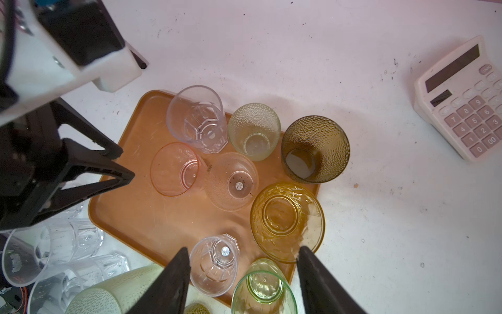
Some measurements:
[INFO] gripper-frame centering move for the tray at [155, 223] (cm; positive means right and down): -14.8, 15.3
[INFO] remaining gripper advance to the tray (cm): 17.1
